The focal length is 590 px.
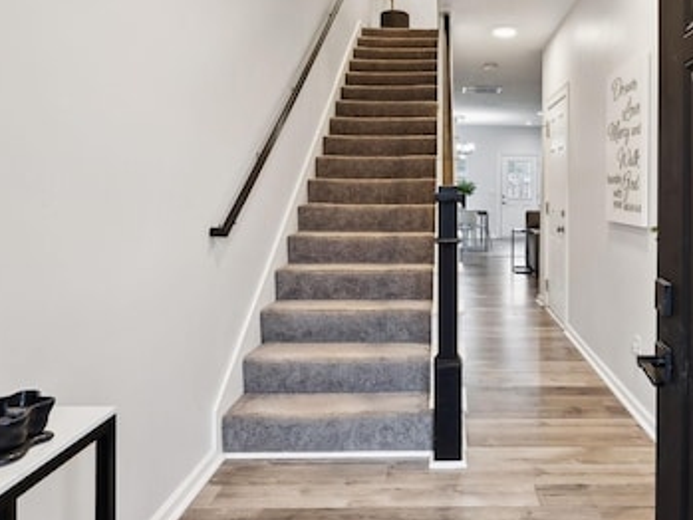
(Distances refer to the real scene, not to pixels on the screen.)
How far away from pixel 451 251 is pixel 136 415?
1.29 meters

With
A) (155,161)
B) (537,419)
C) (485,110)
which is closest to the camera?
(155,161)

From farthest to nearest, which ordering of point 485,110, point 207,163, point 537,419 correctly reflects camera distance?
point 485,110, point 537,419, point 207,163

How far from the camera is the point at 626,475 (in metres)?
2.36

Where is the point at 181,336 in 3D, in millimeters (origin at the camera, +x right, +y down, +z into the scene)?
(-577, 267, 2349)

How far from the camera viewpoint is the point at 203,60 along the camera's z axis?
2.39 metres

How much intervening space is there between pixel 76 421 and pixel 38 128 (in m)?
0.70

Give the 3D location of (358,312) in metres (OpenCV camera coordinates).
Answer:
(0.08, 0.26, 3.12)

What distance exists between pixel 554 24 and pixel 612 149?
1.99m

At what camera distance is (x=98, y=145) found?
1777mm

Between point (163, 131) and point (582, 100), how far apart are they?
303 centimetres

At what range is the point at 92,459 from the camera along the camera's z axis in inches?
71.9

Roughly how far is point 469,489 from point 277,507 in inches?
28.6

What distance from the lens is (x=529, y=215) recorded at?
8502 millimetres

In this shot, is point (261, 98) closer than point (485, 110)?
Yes

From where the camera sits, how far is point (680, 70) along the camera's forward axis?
1.05 metres

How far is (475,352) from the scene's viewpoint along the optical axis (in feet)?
13.9

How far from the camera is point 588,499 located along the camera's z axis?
7.27 ft

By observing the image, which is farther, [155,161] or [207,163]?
[207,163]

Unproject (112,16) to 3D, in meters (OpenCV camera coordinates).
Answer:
(-0.66, -0.71, 1.79)

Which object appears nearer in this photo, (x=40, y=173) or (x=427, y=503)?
(x=40, y=173)

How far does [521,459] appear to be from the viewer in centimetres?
256

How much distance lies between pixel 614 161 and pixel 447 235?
131 centimetres
